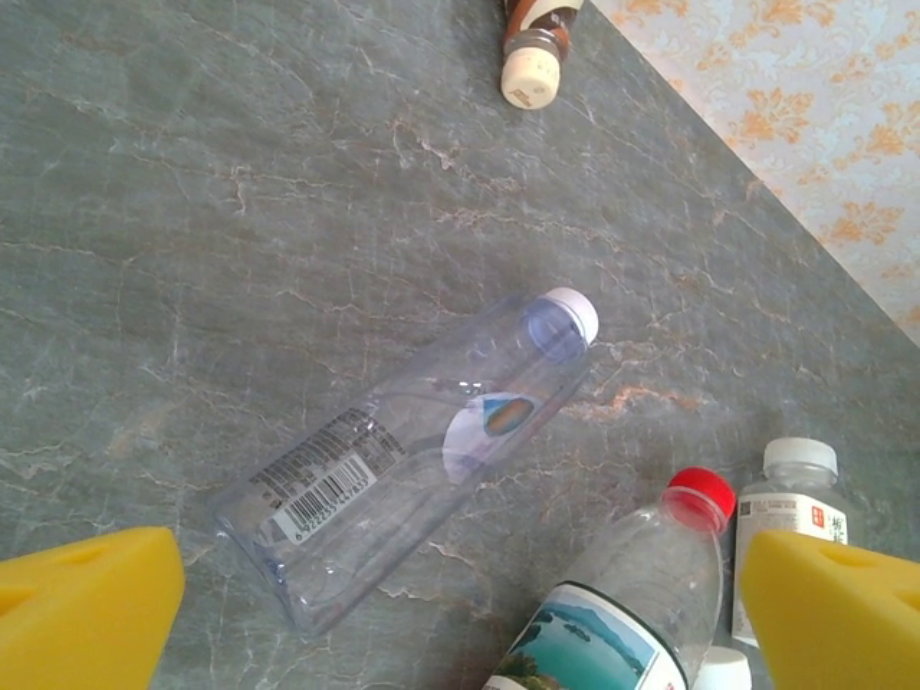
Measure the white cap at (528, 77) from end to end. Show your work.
Physical size ≈ 3.2 cm
Opposite edges: (502, 77), (559, 77)
Size in the image = 559 − 502 = 57 px
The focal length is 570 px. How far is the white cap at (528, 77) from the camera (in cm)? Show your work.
Depth = focal length × physical size ÷ size in the image = 570 × 3.2 ÷ 57 = 32.0 cm
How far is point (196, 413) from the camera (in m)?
0.20
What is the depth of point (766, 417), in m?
0.40
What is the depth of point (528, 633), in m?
0.22
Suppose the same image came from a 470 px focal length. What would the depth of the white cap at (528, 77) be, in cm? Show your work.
Depth = focal length × physical size ÷ size in the image = 470 × 3.2 ÷ 57 = 26.4 cm
